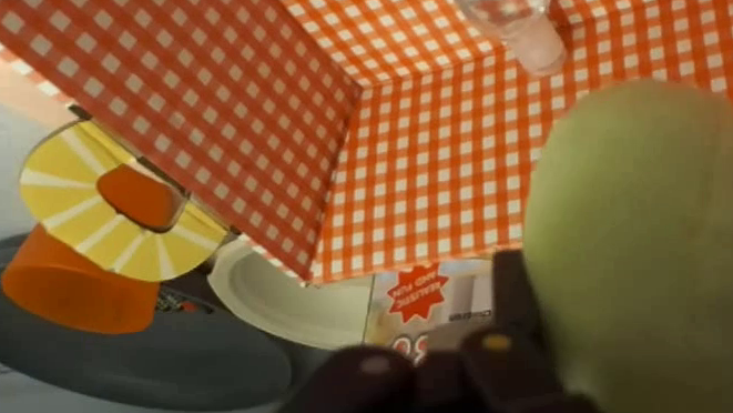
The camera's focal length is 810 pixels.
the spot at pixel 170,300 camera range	598 mm
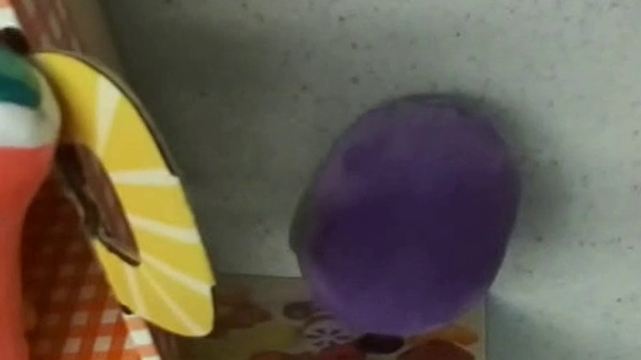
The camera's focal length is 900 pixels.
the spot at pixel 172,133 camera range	333 mm
